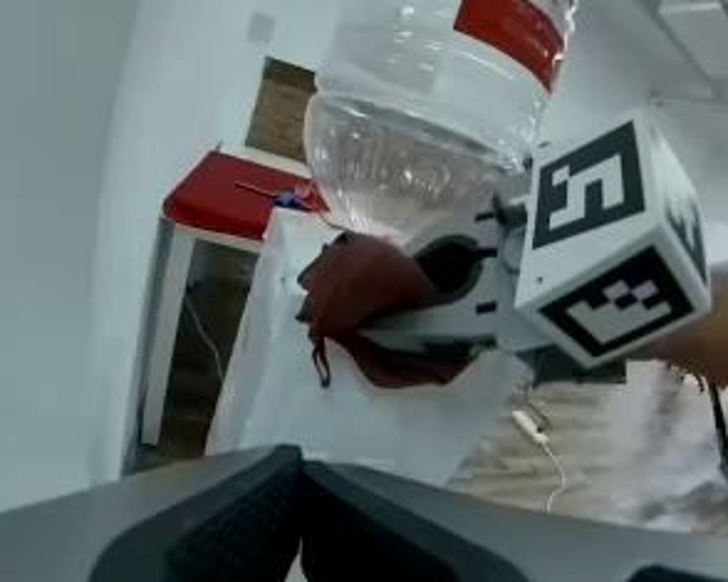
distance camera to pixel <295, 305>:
283 mm
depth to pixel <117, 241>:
367 mm
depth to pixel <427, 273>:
250 mm
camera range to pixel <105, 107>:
246 mm
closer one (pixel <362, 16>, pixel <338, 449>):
pixel <362, 16>
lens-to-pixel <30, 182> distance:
247 mm
